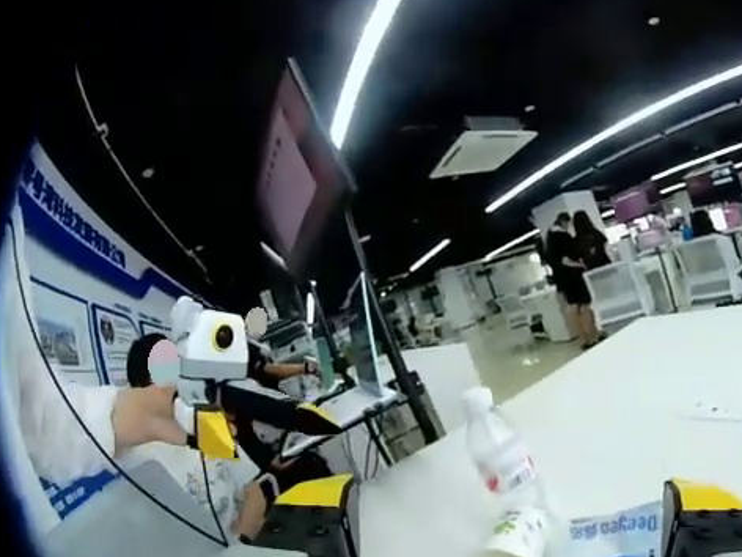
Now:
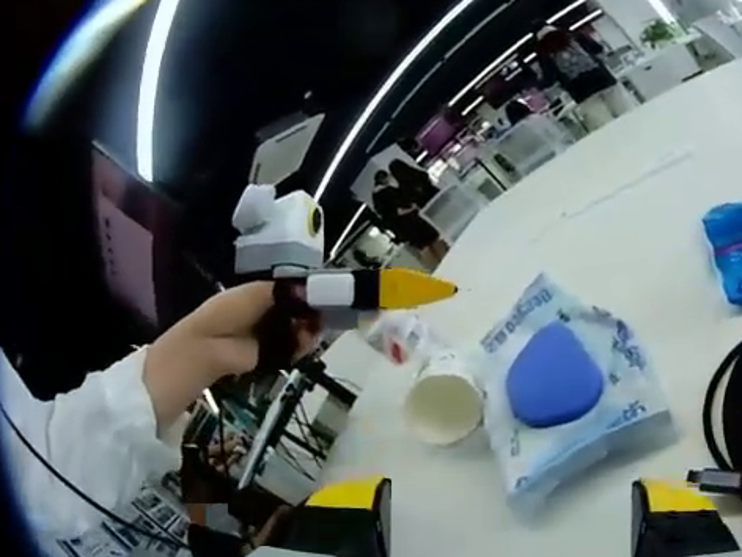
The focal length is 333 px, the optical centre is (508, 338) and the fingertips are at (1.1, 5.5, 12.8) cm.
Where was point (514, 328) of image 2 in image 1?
[607, 532]
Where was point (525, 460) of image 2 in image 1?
out of view
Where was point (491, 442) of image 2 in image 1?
out of view
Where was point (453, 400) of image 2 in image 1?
out of view
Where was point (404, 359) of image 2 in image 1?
[497, 491]
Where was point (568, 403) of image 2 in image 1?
out of view
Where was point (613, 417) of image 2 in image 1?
out of view
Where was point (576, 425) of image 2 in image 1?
out of view
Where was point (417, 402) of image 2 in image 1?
out of view
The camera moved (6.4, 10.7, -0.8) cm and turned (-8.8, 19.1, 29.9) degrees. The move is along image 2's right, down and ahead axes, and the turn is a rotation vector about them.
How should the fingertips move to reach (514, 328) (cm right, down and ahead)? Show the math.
Match in image 1: (607, 532)
Lens distortion: too large to triangulate
Estimated depth ≈ 33.5 cm
Right of the camera = (x − centre x) × depth / focal length = (514 − 508) × 33.5 / 333 = 0.6 cm
Down from the camera = (y − centre y) × depth / focal length = (328 − 338) × 33.5 / 333 = -1.0 cm
From the fingertips = (right, down, depth) − fingertips = (0.6, -1.0, 33.5) − (1.1, 5.5, 12.8) = (-0.5, -6.5, 20.7) cm
Between the fingers? no
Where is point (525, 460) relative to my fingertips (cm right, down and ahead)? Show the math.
Match in image 1: out of view, so can't triangulate
Estimated depth ≈ 21.0 cm
Right of the camera ≈ 1.1 cm
Down from the camera ≈ 8.1 cm
From the fingertips = (right, down, depth) − fingertips = (1.1, 8.1, 21.0) − (1.1, 5.5, 12.8) = (0.0, 2.6, 8.2) cm
Between the fingers? no
